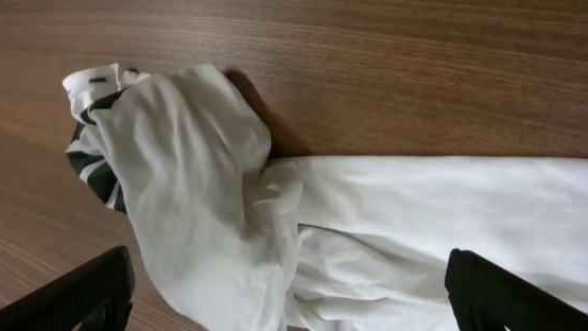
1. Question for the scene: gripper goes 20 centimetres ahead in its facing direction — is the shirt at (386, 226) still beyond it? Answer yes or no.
no
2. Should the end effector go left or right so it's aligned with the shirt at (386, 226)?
right
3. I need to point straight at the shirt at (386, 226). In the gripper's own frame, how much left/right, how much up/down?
right: 6.3 centimetres / down: 8.6 centimetres
